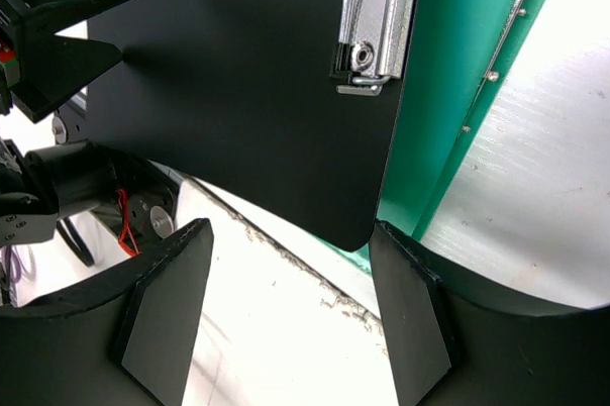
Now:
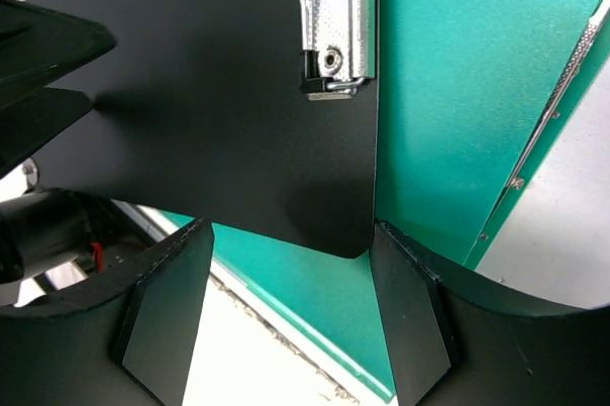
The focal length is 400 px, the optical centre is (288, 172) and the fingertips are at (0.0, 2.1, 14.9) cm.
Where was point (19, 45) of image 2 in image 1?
out of view
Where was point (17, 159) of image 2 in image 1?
[58, 99]
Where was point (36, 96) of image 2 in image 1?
[74, 45]
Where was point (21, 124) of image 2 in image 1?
[62, 69]
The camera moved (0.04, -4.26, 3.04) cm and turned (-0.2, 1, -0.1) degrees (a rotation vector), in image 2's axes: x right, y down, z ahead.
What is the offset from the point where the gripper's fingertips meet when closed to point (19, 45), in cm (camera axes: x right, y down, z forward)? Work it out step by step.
In image 1: out of view, so can't triangulate
Depth by eye ≈ 16.8 cm
Right of the camera ≈ -11.5 cm
Down from the camera ≈ -5.4 cm
From the fingertips = (right, down, depth) − fingertips = (-11.5, -5.4, 16.8) − (0.0, 2.1, 14.9) = (-11.5, -7.5, 1.9) cm
If I closed now, would that point be between the fingertips? no
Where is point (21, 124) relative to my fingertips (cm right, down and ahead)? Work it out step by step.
In image 1: (62, 69)
Lens distortion: small
Corrected for the turn = (62, 69) rotated by (0.2, -1, 0.1) degrees = (53, 66)
Parallax in y = 66 − 124 = -58 px
Pixels from centre = 66 − 172 = -106 px
Depth = (focal length × move down − pixels from centre × move ahead) / parallax = (400 × (-4.26) − (-106) × 3.04) / (-58) = (-1704 − (-322.24)) / (-58) = -1381.76 / (-58) = 23.8 cm
Right of the camera ≈ -16.1 cm
Down from the camera ≈ -2.9 cm
From the fingertips = (right, down, depth) − fingertips = (-16.1, -2.9, 23.8) − (0.0, 2.1, 14.9) = (-16.1, -5.0, 8.9) cm
If I closed now, would that point be between the fingertips? no
